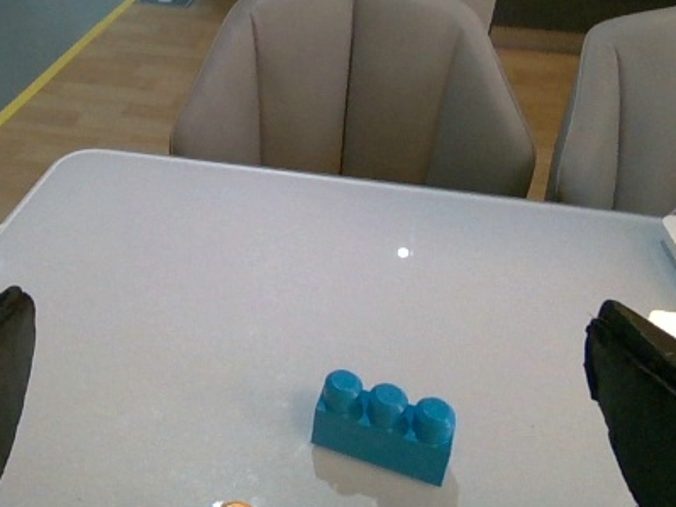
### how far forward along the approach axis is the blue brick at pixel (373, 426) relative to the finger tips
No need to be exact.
23 cm

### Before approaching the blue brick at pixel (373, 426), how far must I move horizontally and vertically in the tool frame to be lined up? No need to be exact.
right by 8 cm, then down by 30 cm

